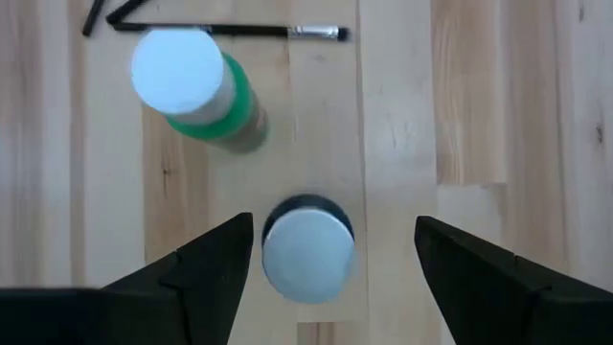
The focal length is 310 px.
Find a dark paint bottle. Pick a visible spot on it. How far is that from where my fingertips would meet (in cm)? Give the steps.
Where the fingertips would meet: pixel (336, 226), depth ≈ 10.9 cm
Dark paint bottle: pixel (306, 246), depth ≈ 8.6 cm
Ahead = object depth − fingertip depth = 8.6 − 10.9 = -2.3 cm
Right of the fingertips ≈ -1.0 cm
Down from the fingertips ≈ 0.2 cm
Total distance = √(ahead² + right² + down²) = √((-2.3)² + (-1.0)² + 0.2²) = 2.5 cm
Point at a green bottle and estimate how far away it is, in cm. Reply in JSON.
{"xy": [194, 88], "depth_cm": 8.8}
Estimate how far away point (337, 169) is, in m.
0.187
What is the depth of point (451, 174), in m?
0.188
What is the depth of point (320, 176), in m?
0.187
